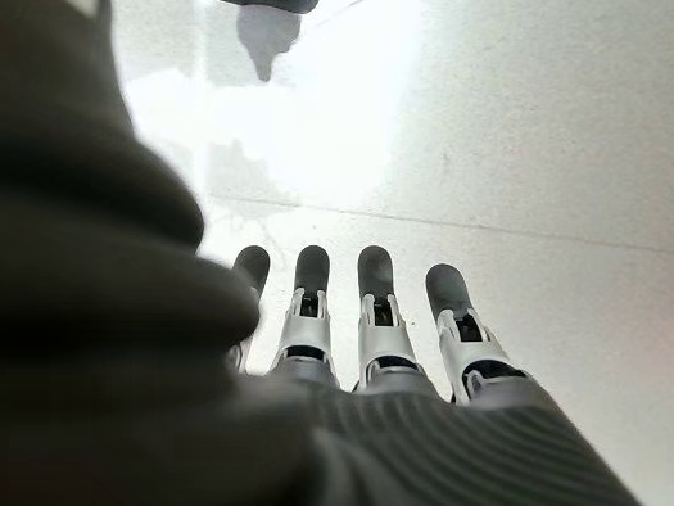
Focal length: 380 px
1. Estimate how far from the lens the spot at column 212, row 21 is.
around 48.1 cm
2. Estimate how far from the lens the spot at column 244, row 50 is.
around 49.6 cm
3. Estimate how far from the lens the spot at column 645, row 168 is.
around 59.9 cm
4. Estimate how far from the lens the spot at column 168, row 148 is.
around 53.1 cm
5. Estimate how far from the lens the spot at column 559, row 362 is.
around 72.4 cm
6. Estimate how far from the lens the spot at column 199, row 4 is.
around 47.4 cm
